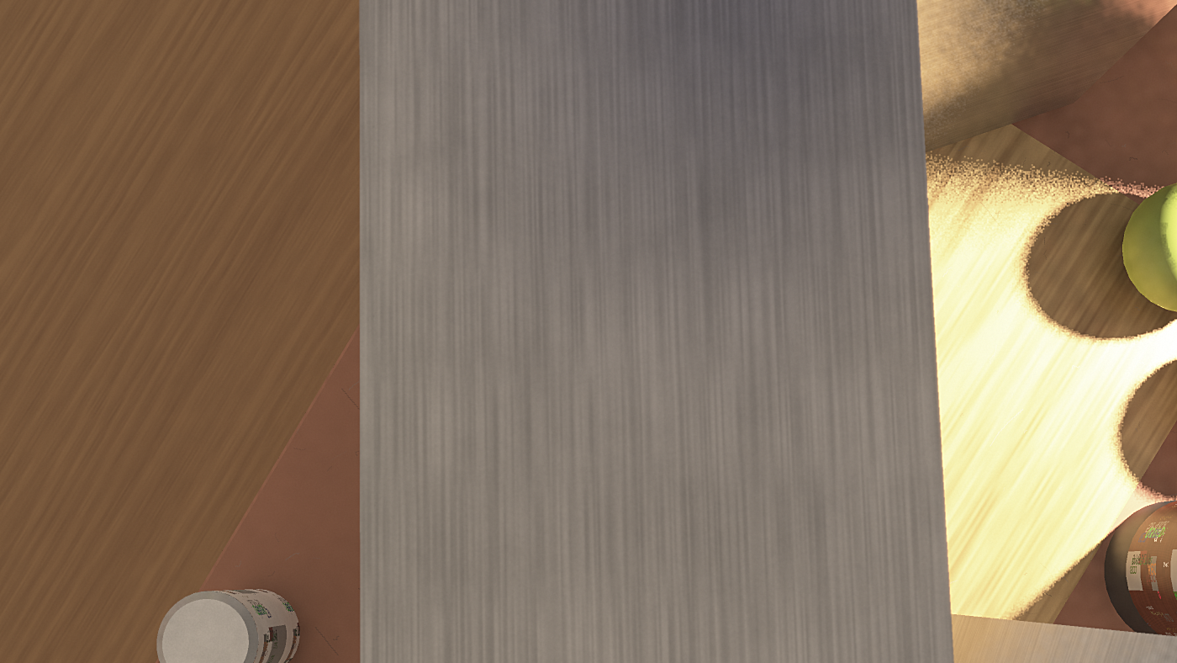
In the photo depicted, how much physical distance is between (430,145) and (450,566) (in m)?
0.121

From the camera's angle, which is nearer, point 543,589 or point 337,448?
point 543,589

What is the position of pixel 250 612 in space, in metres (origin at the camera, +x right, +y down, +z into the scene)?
(-0.177, 0.148, 0.839)

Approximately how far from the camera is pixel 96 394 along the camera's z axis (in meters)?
1.623

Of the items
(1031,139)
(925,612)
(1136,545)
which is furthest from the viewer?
(1031,139)

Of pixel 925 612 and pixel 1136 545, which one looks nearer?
pixel 925 612

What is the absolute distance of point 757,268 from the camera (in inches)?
17.99

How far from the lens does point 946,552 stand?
1.460 feet

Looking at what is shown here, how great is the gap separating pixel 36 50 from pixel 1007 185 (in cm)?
109.7

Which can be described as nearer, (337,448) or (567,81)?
(567,81)

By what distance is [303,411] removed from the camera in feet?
5.318

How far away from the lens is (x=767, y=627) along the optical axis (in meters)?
0.442

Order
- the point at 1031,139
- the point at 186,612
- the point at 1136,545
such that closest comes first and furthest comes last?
1. the point at 186,612
2. the point at 1136,545
3. the point at 1031,139

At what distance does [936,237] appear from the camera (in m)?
1.001

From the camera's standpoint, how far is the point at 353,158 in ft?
5.450

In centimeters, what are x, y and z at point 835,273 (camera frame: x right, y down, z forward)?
(7.1, -1.7, 45.7)

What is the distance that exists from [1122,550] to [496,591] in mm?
608

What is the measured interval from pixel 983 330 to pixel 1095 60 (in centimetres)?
18.1

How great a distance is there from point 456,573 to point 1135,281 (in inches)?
25.36

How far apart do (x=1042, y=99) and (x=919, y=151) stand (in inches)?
21.38

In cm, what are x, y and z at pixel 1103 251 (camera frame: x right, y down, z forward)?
(32.3, -5.0, 100.1)

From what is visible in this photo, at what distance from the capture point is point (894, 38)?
0.468 m

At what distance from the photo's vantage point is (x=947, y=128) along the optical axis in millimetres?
955
